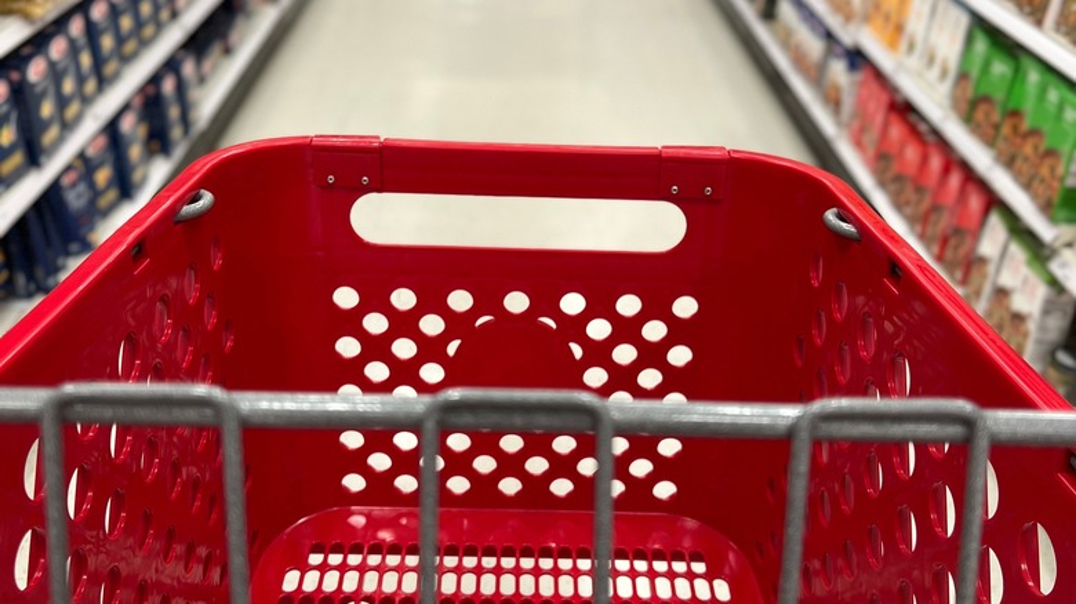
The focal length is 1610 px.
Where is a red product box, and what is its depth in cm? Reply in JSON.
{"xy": [964, 229], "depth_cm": 319.8}
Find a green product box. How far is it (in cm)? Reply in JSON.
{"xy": [1039, 127], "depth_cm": 287.0}
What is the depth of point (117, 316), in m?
1.862
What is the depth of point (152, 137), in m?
3.640
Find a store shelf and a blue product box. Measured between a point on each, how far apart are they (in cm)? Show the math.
Store shelf: pixel (962, 141), depth ≈ 314.8 cm
Blue product box: pixel (36, 101), depth ≈ 292.6 cm
Gap in the image plane ≈ 174.5 cm
Depth gap = 314.8 − 292.6 = 22.2 cm
Straight-line distance = √(gap in the image plane² + depth gap²) = √(174.5² + 22.2²) = 175.9 cm
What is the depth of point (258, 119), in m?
4.150
